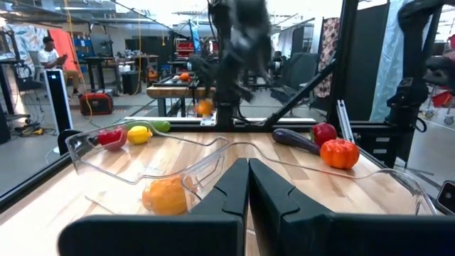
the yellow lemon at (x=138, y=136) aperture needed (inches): 2
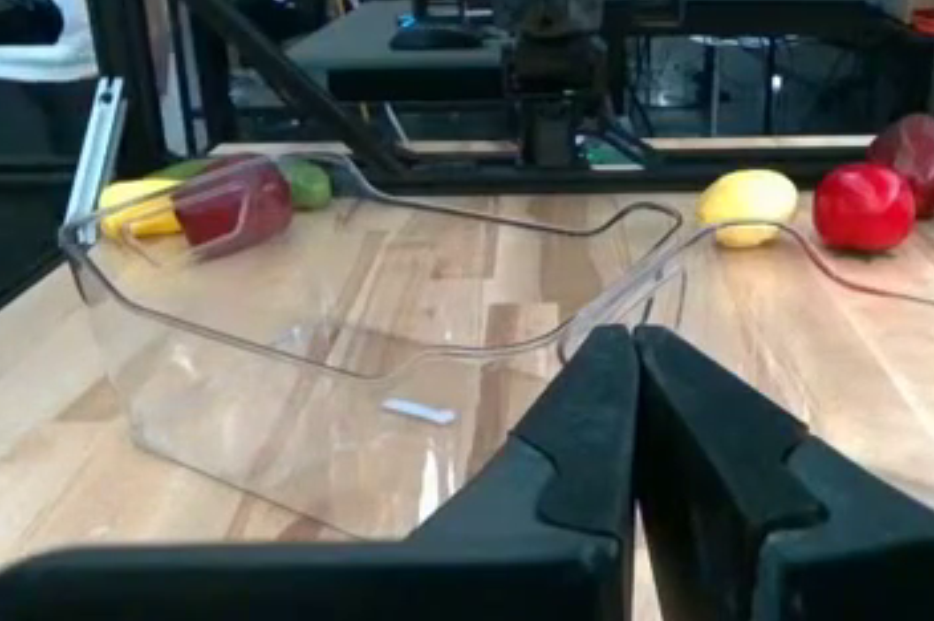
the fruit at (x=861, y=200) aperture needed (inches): 3
